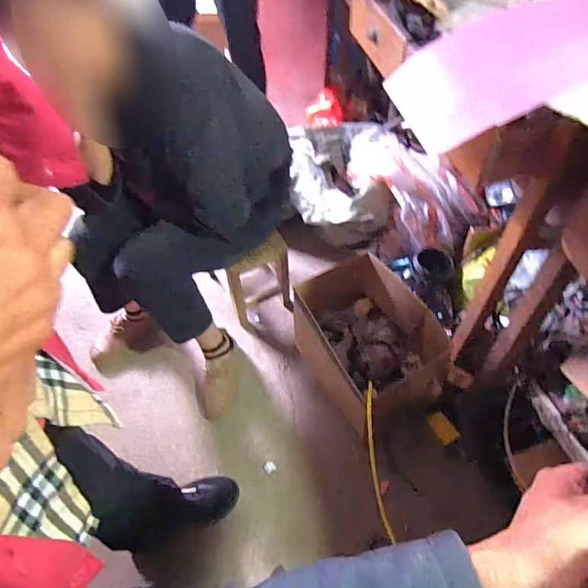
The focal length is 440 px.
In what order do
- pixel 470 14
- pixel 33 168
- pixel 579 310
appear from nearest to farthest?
pixel 33 168
pixel 470 14
pixel 579 310

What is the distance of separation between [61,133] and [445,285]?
1100 millimetres

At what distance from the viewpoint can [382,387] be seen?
1085 millimetres

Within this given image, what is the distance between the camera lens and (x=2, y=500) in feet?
0.979

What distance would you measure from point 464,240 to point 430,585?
43.42 inches

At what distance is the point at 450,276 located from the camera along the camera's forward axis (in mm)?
1225

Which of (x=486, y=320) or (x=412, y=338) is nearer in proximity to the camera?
(x=486, y=320)

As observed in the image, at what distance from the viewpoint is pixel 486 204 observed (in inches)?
48.45

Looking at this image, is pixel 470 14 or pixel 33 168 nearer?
pixel 33 168

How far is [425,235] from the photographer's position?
1277 millimetres

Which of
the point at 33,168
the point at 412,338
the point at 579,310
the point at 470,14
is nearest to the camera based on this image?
the point at 33,168

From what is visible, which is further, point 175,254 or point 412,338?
point 412,338

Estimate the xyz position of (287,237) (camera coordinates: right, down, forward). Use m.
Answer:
(-0.021, -0.184, 1.449)

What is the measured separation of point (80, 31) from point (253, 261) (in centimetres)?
60.5

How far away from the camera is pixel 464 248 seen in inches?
49.61

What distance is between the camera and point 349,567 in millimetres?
329

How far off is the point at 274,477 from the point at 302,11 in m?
1.505

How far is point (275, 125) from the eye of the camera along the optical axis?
0.956 m

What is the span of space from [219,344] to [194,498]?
1.235ft

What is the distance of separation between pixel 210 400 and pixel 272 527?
1.123 feet

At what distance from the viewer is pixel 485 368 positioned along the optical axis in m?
0.998

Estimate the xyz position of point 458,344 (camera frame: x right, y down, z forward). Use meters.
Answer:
(0.407, 0.123, 1.087)

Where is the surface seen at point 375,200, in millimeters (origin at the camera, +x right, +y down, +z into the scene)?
(244, -281, 1327)
